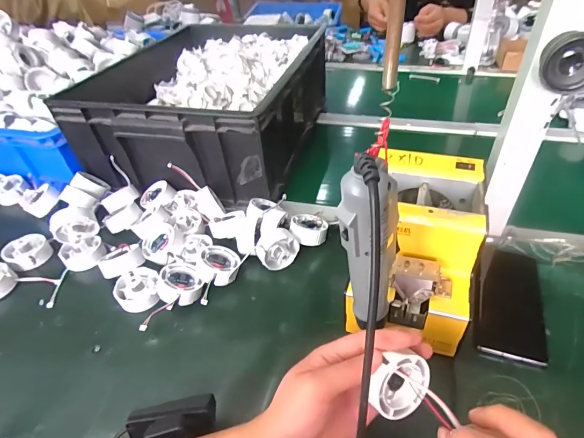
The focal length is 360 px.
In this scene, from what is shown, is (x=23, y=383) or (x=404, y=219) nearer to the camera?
(x=404, y=219)

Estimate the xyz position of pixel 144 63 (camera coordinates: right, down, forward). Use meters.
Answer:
(-0.301, -0.321, 0.791)

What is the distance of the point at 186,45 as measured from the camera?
2.797 ft

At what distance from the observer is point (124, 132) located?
1.885ft

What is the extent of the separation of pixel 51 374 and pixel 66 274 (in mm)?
155

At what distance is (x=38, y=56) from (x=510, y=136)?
837 millimetres

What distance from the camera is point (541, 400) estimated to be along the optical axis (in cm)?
34.0

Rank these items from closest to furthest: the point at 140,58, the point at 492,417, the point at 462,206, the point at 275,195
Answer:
1. the point at 492,417
2. the point at 462,206
3. the point at 275,195
4. the point at 140,58

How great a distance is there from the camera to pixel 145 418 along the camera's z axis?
0.32 m

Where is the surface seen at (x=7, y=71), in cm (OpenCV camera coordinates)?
(-50.5, -26.4, 70.6)

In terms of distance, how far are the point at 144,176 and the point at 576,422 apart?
2.178ft

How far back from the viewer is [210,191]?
590 millimetres

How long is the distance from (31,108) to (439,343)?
2.439ft

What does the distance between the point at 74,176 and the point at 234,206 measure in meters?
0.27

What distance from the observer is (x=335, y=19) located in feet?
6.44

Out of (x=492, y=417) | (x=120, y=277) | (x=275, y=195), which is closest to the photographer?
(x=492, y=417)

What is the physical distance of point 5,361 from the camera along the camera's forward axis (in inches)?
17.52

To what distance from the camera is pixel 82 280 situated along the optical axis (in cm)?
53.3

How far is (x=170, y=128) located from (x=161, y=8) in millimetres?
1143

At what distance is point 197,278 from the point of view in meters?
0.48

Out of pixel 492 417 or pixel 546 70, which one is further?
pixel 546 70

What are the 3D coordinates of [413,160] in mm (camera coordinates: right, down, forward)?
(144, -68, 419)

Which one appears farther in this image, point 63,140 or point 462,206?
point 63,140
